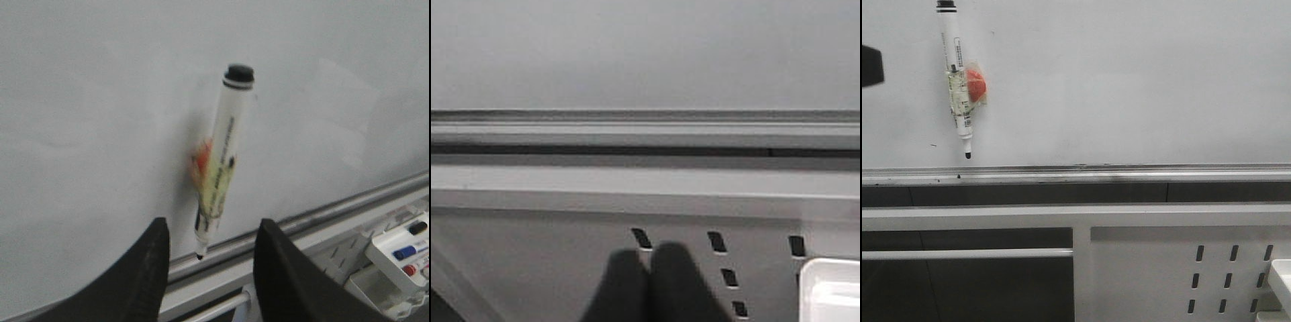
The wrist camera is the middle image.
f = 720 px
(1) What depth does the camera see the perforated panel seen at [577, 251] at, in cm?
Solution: 42.8 cm
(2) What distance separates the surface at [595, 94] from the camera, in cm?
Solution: 28.0 cm
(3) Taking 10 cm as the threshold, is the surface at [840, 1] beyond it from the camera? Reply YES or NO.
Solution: YES
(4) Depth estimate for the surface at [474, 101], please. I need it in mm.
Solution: 293 mm
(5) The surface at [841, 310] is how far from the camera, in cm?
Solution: 35.6 cm
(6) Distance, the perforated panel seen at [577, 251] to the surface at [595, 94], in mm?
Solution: 168 mm
